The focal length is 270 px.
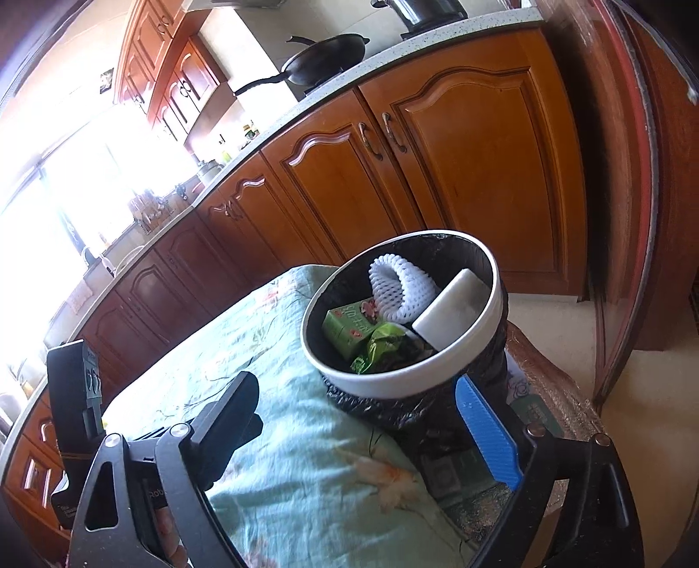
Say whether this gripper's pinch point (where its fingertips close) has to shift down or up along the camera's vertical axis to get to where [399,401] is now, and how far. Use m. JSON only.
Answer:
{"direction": "down", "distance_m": 0.041}

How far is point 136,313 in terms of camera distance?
121.4 cm

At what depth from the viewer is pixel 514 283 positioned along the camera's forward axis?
0.704 meters

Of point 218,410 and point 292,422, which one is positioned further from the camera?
point 292,422

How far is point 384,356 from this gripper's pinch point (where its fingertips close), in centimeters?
14.0

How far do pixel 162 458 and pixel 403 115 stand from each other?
2.241ft

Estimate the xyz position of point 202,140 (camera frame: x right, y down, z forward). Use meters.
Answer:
(-1.238, -1.290, 1.648)

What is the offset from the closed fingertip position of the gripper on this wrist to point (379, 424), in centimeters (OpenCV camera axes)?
(1.9, 6.6, 7.8)

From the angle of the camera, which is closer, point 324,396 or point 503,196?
point 324,396

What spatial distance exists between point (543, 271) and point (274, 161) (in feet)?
3.031

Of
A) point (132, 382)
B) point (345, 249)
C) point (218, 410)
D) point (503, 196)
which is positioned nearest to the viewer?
point (218, 410)

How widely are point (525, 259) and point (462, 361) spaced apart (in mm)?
614

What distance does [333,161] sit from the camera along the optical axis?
71.1 cm

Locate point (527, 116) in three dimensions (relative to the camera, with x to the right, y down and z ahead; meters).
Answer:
(0.350, -0.373, 0.368)

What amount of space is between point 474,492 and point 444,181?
0.647 metres

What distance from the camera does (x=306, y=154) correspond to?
734mm

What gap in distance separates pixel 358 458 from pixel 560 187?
65.3 cm

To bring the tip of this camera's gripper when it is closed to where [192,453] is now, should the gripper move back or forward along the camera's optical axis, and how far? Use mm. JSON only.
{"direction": "back", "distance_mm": 68}

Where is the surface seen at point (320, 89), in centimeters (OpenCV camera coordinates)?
(-8.9, -53.2, 52.6)

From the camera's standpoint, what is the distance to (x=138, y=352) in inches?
48.15

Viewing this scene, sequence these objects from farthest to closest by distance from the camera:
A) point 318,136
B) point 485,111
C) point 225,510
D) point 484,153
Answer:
point 318,136 > point 484,153 > point 485,111 > point 225,510

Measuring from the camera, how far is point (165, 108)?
3.799 feet

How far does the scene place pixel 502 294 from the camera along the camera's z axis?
7.93 inches

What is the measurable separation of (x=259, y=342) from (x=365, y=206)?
1.899ft

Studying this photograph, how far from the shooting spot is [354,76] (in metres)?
0.465

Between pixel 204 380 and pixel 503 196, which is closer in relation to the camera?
pixel 204 380

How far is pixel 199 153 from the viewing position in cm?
181.0
